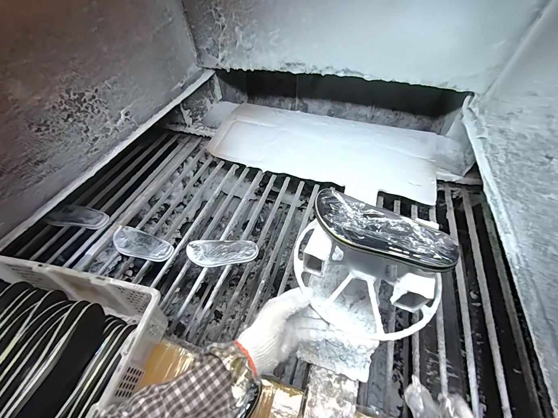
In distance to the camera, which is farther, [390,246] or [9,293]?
[9,293]

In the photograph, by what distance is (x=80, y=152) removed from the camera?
829mm

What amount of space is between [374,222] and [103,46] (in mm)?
994

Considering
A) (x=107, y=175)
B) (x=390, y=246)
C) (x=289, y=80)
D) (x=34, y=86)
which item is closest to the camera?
(x=390, y=246)

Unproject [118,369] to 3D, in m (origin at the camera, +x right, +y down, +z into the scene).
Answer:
(-0.306, 0.305, 0.491)

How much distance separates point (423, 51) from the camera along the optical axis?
993 mm

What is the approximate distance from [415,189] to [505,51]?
54.3cm

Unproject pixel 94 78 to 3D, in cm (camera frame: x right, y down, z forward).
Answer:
(-59.3, -42.2, 83.1)

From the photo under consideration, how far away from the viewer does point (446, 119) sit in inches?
56.70

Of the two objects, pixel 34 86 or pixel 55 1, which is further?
pixel 55 1

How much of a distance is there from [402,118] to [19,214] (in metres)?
1.863

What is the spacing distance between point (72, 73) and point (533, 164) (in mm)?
1315

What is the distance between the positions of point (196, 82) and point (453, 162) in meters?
1.233

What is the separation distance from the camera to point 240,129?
48.88 inches

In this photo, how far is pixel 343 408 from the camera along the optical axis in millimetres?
547

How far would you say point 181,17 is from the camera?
3.619 ft

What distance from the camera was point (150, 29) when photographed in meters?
0.963

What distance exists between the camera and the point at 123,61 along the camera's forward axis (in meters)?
0.901

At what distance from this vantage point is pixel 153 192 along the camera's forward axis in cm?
112.7

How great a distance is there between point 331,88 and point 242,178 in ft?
3.010

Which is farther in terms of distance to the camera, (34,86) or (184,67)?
(184,67)

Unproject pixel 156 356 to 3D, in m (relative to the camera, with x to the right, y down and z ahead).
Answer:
(-0.310, 0.373, 0.651)

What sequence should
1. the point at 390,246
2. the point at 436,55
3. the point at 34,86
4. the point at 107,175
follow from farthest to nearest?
the point at 107,175 → the point at 436,55 → the point at 34,86 → the point at 390,246
